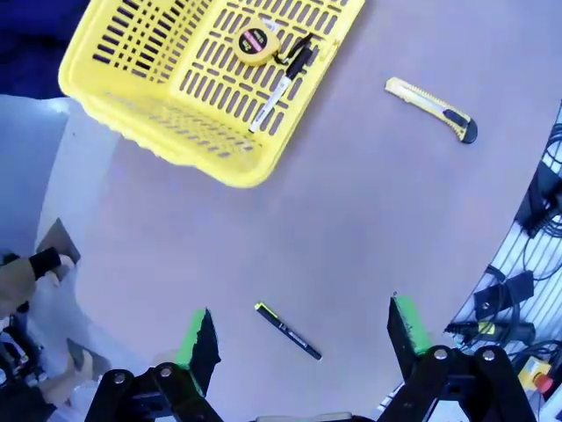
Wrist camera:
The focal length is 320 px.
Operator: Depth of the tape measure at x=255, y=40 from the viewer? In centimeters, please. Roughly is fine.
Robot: 38
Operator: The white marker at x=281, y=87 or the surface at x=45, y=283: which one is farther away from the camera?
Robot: surface at x=45, y=283
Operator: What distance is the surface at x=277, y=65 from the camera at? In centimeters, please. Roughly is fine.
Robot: 40
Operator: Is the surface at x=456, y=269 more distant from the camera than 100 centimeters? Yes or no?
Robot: No
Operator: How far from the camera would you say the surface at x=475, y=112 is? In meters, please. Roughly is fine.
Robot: 0.37
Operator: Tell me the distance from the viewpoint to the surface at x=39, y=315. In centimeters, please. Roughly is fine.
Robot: 170
